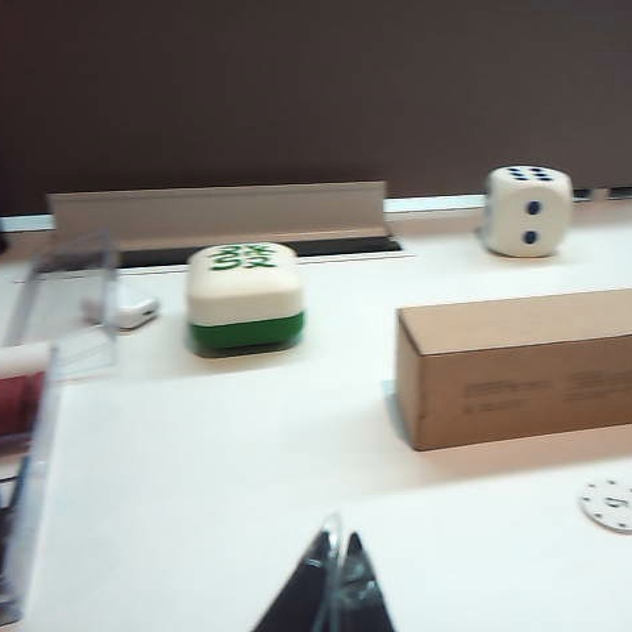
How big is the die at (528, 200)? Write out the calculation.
Real size ≈ 10.0 cm
Endpoints: (522, 256), (532, 167)
Apparent size = √((532 - 522)² + (256 - 167)²) = 90 px
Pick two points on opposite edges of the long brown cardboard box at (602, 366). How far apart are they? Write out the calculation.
Real size ≈ 8.7 cm
Endpoints: (596, 293), (607, 424)
Apparent size = √((607 - 596)² + (424 - 293)²) = 131 px
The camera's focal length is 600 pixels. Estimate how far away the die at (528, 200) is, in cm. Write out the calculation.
Depth = focal length · real size / apparent size = 600 · 10.0 / 90 = 66.7 cm
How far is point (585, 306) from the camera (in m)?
0.392
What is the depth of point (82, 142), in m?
0.639
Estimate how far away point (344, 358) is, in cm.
45.5
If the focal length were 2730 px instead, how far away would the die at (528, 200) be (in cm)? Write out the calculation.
Depth = focal length · real size / apparent size = 2730 · 10.0 / 90 = 303.3 cm
